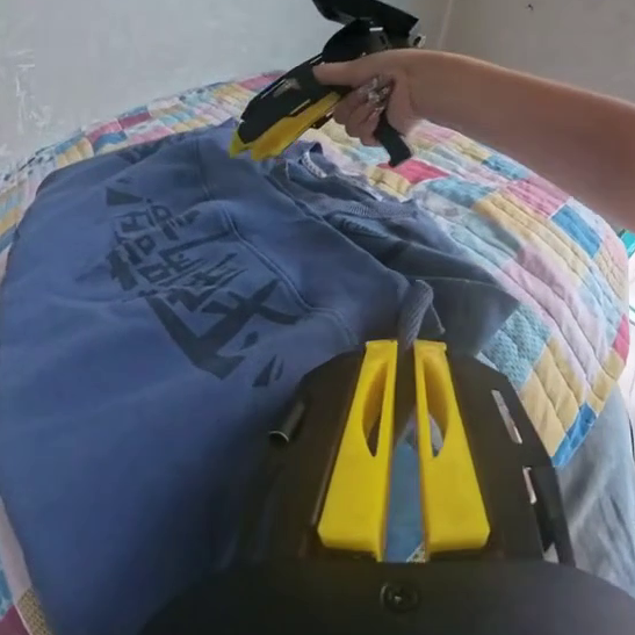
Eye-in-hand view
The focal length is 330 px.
the surface at (164, 186) camera distance: 36 cm
distance from camera to the surface at (341, 151): 45 cm
the surface at (547, 408) distance from viewpoint: 21 cm
farther item, the surface at (167, 99) vs the surface at (484, 498): the surface at (167, 99)
the surface at (243, 177) z distance from camera: 35 cm
